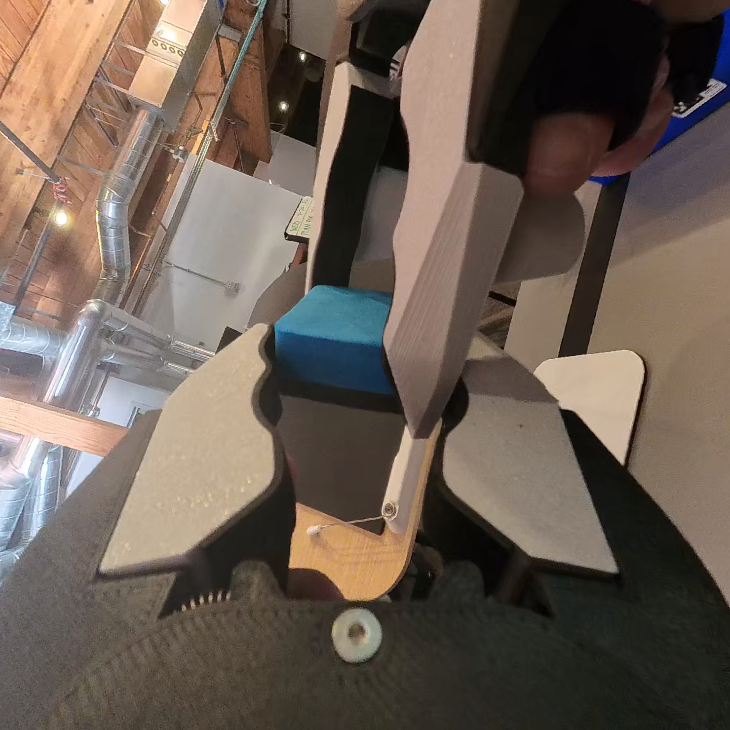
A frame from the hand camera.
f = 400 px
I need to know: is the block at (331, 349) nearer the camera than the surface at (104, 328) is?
Yes
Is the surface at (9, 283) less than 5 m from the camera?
Yes
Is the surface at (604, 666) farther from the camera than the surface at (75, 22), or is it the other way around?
The surface at (75, 22) lies farther out.
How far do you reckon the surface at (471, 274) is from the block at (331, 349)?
They're about 0.04 m apart.
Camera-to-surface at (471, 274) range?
The depth is 0.08 m.
